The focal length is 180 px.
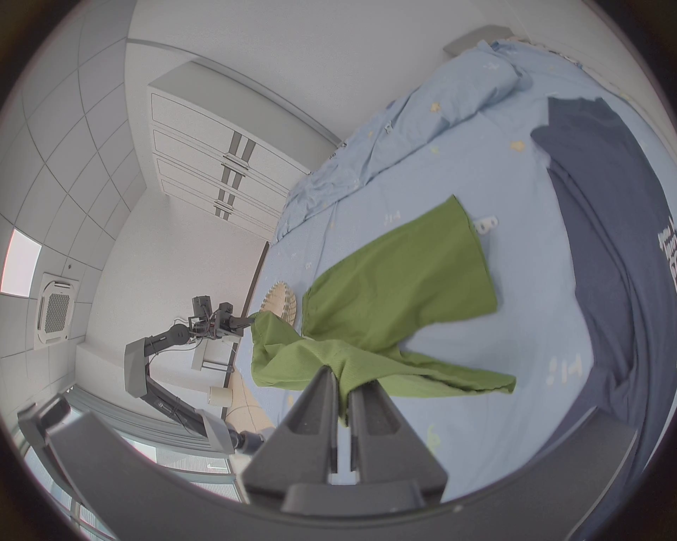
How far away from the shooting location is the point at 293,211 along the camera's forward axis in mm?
1046

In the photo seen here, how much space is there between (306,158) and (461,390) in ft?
5.15

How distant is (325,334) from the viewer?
45.3cm

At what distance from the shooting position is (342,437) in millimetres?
290

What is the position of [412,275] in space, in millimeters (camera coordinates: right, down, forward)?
(139, 8, 323)

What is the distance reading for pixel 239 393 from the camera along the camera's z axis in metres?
2.43

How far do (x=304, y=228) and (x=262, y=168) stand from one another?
0.85 m

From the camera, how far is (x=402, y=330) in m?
0.30

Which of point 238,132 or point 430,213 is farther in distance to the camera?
point 238,132

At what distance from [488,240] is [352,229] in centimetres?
39.6

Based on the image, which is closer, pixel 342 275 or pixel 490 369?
pixel 490 369

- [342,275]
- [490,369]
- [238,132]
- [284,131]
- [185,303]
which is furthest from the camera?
[185,303]

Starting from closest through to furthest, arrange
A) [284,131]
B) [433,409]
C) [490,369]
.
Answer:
[490,369] → [433,409] → [284,131]

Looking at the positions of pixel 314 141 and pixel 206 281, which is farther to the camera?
pixel 206 281

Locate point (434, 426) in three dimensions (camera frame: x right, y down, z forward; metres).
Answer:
(0.143, 0.228, 0.199)

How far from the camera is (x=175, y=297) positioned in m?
2.54

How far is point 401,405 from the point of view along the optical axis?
25.1 centimetres

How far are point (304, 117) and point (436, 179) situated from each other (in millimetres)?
1549

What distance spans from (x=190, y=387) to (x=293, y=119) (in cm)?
426.4

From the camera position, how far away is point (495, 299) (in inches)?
7.89

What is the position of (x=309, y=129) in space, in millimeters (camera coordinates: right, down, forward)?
(-248, -1258, 1364)

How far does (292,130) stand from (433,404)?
5.815ft

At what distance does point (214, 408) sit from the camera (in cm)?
256.1
